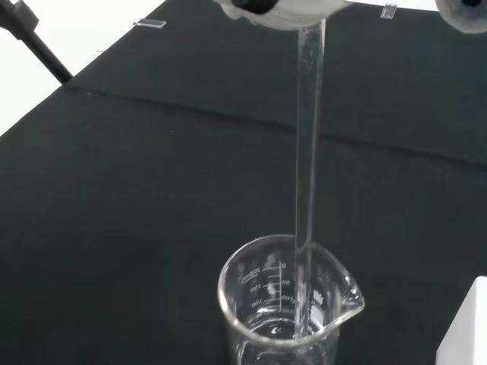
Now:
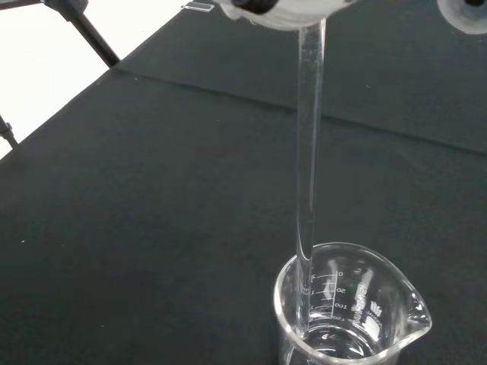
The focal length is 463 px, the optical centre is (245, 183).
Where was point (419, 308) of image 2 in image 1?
[354, 291]
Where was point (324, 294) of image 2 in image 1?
[270, 287]
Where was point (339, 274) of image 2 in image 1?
[283, 265]
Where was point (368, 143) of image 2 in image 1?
[315, 147]
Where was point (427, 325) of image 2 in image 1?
[360, 305]
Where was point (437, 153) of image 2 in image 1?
[378, 154]
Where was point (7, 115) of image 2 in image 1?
out of view
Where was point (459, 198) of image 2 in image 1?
[399, 195]
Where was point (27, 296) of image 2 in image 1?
out of view
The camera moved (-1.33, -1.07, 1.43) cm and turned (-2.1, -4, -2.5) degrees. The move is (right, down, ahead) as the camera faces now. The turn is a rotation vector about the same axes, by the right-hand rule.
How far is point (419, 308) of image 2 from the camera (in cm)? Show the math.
In image 1: (354, 291)
Lens distortion: small
Without the rotation = (354, 291) rotated by (2.1, 4, 2.5) degrees = (383, 280)
Shift in x = 383 - 419 = -36 px
Pixels from centre = 383 - 245 = 138 px
Depth = (focal length * move right - pixels from centre * move ahead) / shift = (463 * (-1.33) - 138 * 1.43) / (-36) = (-615.79 - 197.34) / (-36) = -813.13 / (-36) = 22.6 cm
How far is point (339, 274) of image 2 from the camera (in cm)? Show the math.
In image 1: (283, 265)
Lens distortion: small
Without the rotation = (283, 265) rotated by (2.1, 4, 2.5) degrees = (312, 250)
Shift in x = 312 - 339 = -27 px
Pixels from centre = 312 - 245 = 67 px
Depth = (focal length * move right - pixels from centre * move ahead) / shift = (463 * (-1.33) - 67 * 1.43) / (-27) = (-615.79 - 95.81) / (-27) = -711.6 / (-27) = 26.4 cm
